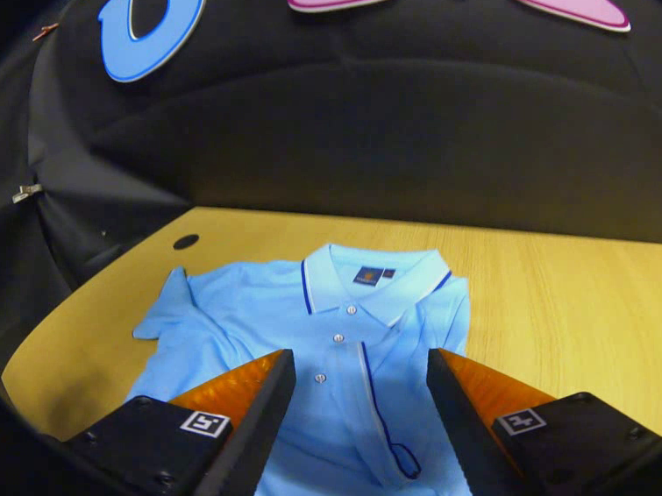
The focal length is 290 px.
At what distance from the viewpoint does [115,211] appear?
0.536 meters

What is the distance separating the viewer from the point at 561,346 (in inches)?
6.74

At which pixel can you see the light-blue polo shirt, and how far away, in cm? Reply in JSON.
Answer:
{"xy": [287, 329], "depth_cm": 26.3}

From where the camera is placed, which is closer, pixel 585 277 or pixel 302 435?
pixel 302 435

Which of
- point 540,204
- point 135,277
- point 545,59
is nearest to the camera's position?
point 545,59

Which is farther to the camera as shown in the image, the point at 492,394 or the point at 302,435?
the point at 302,435

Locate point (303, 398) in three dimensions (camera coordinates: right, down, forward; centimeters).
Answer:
(-2.4, 13.4, 19.2)

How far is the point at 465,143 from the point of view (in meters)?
0.259

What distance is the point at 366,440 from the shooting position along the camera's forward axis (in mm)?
147

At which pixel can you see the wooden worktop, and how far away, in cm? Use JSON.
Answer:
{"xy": [585, 304], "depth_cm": 19.6}

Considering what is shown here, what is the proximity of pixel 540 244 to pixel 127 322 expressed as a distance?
0.539 metres

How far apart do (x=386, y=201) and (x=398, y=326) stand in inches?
8.07

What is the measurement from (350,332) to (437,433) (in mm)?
131

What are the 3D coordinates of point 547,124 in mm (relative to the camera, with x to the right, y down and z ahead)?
(217, -140, 198)

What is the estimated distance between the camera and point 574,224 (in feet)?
0.893

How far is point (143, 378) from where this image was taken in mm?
204

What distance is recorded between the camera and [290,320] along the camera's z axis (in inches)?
10.81

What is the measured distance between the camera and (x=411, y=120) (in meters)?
0.261

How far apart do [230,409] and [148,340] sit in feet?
0.794
